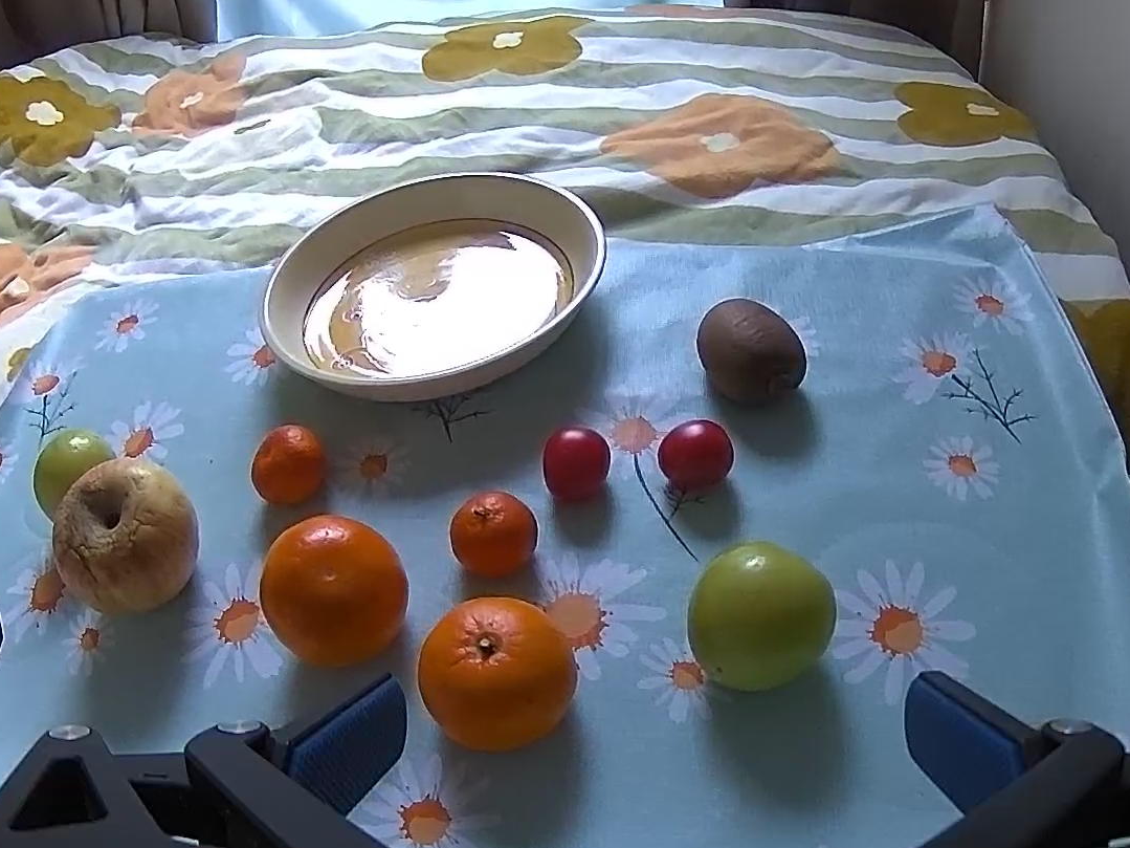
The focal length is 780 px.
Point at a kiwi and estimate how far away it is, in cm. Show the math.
Location: (752, 357)
Endpoints: (705, 370), (791, 330)
Span in pixels = sqrt((791 - 705)^2 + (370 - 330)^2) = 95 px
Physical span ≈ 4.7 cm
Distance from the camera = focal length * physical span / span in pixels = 780 * 4.7 / 95 = 38.6 cm
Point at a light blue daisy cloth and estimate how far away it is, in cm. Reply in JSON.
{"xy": [944, 466], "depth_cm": 36.1}
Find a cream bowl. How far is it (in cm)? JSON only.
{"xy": [461, 324], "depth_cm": 41.7}
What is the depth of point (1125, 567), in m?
0.31
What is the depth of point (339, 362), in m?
0.40
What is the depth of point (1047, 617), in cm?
30.8
